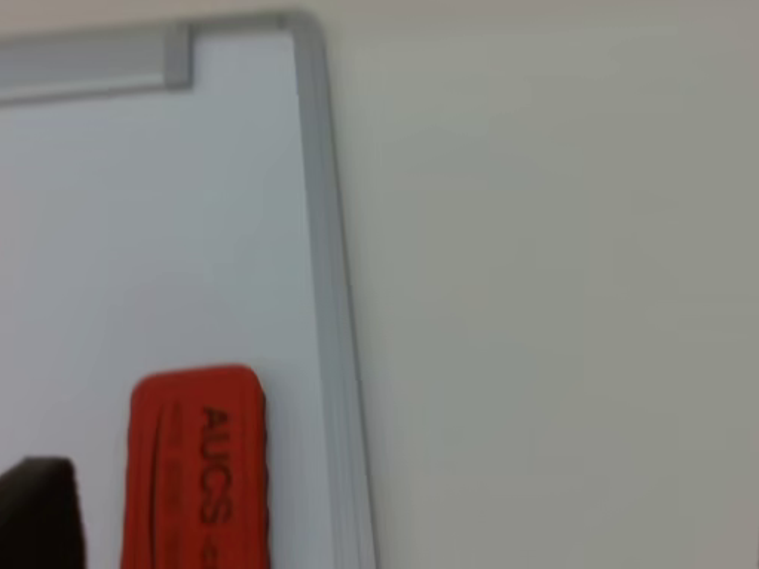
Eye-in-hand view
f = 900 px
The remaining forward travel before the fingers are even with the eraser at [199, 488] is 202mm.
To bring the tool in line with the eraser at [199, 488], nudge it left.
